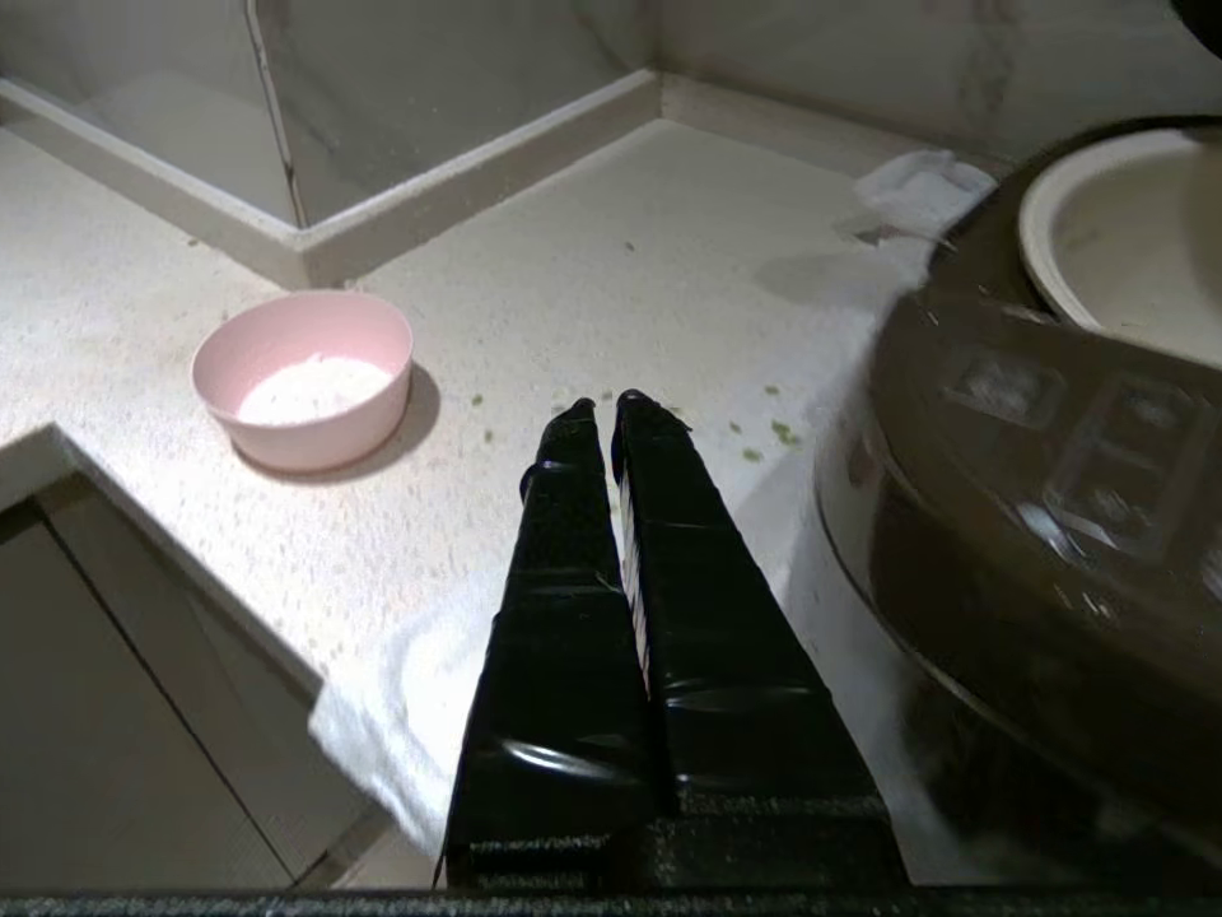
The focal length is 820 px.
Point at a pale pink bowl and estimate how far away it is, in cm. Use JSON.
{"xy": [332, 322], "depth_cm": 49.8}
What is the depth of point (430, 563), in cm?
40.0
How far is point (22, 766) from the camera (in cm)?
59.5
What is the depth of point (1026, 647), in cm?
16.1
